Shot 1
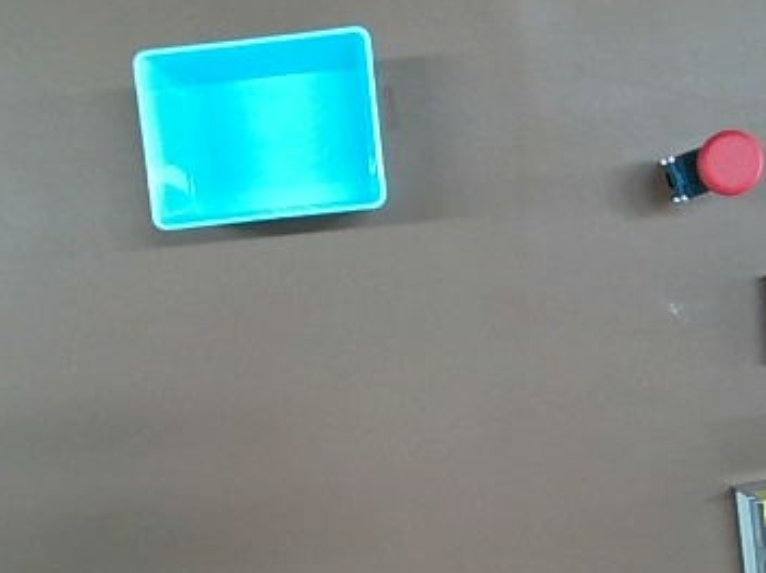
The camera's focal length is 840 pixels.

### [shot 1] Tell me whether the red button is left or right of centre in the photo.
right

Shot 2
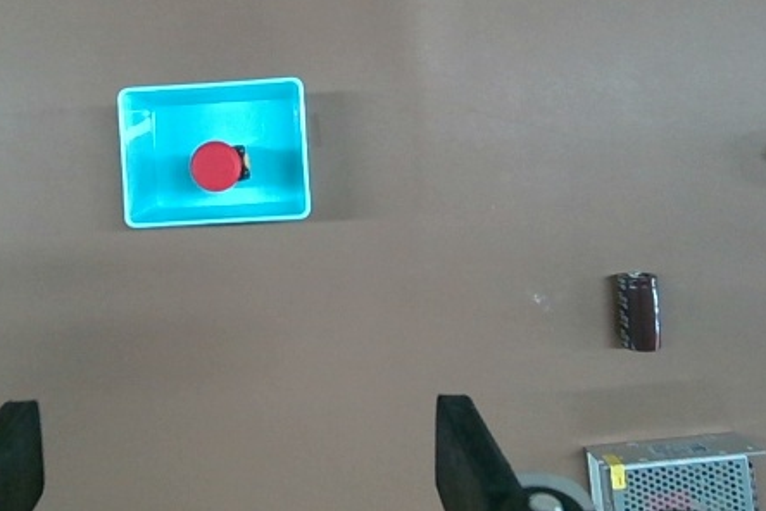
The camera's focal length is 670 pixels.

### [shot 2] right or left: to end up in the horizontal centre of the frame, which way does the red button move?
right

